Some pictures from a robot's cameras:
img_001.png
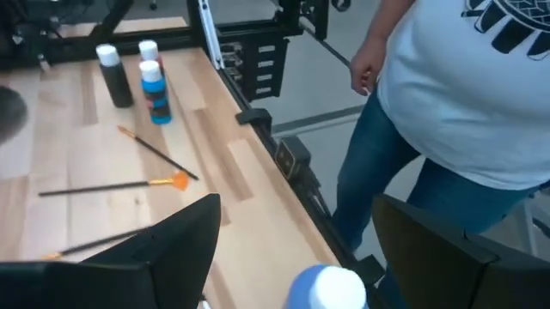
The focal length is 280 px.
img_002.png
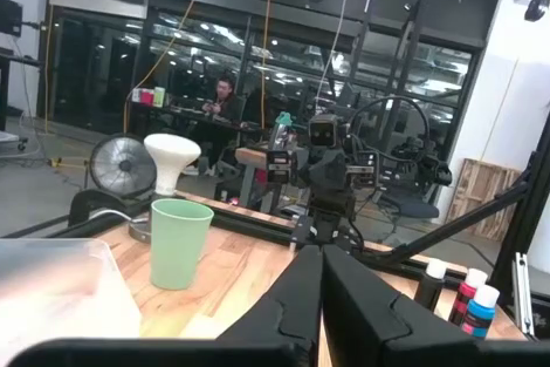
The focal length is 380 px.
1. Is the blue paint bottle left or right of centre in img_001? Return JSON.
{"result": "left"}
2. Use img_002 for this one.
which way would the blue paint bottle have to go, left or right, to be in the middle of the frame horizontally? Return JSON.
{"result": "left"}
